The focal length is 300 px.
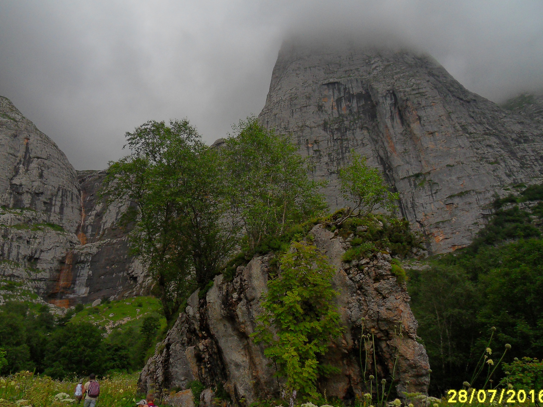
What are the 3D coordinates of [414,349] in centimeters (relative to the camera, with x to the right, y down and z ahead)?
(434, 447, 923)

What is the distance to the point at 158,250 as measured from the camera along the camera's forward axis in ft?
62.7

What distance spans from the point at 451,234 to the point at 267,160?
73.6 metres

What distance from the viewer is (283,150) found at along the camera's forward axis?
19.6 metres

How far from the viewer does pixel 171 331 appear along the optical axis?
16.3 meters

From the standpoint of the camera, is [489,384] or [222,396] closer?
[222,396]

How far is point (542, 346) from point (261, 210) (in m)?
17.0

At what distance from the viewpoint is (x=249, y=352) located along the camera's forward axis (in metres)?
12.4

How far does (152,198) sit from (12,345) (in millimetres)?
28786

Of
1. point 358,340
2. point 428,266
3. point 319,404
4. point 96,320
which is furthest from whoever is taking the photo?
point 96,320

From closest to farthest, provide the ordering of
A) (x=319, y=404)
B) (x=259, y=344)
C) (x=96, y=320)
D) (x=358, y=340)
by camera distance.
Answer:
(x=319, y=404) < (x=358, y=340) < (x=259, y=344) < (x=96, y=320)

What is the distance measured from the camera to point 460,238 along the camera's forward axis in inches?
2970

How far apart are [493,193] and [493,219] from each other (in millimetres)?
10143

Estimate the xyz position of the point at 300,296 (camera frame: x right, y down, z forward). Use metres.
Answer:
(0.87, 2.86, 9.22)

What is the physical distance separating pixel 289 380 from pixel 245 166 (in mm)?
15033

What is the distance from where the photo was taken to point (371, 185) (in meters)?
13.1

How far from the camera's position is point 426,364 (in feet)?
29.4

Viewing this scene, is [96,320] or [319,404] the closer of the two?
[319,404]

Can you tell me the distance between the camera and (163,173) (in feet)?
62.8

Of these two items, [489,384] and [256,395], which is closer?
[256,395]

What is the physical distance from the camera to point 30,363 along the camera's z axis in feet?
104

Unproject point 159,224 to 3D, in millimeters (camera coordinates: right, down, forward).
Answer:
(-7336, 1377, 19639)

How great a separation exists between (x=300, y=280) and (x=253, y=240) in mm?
7475
